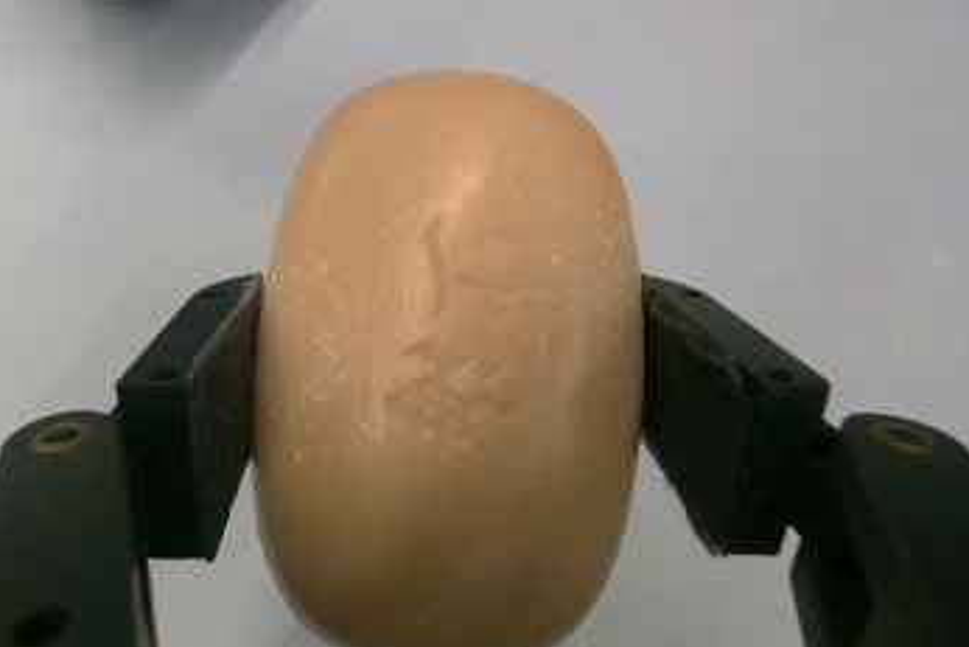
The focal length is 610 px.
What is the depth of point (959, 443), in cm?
6.9
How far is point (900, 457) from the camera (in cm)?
6.6
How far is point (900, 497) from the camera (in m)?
0.06
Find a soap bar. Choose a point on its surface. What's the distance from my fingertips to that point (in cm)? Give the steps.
Where the fingertips would meet: at (433, 307), depth ≈ 10.8 cm
Soap bar: at (449, 379), depth ≈ 7.9 cm
Ahead = object depth - fingertip depth = 7.9 - 10.8 = -2.9 cm
Right of the fingertips ≈ 0.1 cm
Down from the fingertips ≈ 1.1 cm
Total distance = √(ahead² + right² + down²) = √((-2.9)² + 0.1² + 1.1²) = 3.1 cm
